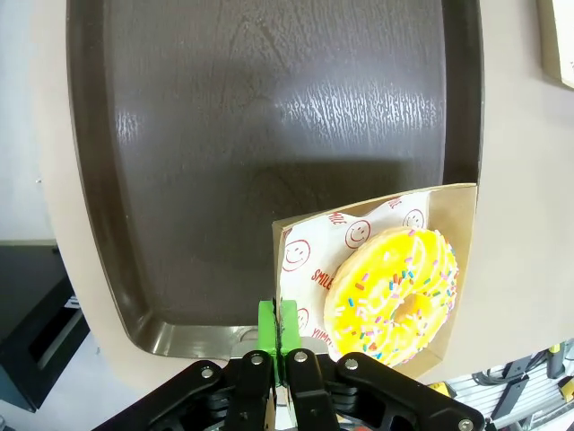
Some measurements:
[request] What's the distance from my viewpoint to the spot at (346, 160)? Answer in a sentence.
[reply] From the viewpoint of this photo, the spot at (346, 160) is 22.5 cm away.
[request] How much distance separates the camera from the spot at (82, 372)? Answer in a sentence.
[reply] The distance between the lens and the spot at (82, 372) is 146.5 cm.
[request] Where along the depth axis is the spot at (439, 136), counting from the camera? Answer in a sentence.
[reply] The camera depth at the spot at (439, 136) is 21.8 cm.
[request] Give me the range from the camera to the spot at (236, 15). Answer in a sentence.
[reply] Along the camera's viewing axis, the spot at (236, 15) is 18.8 cm out.
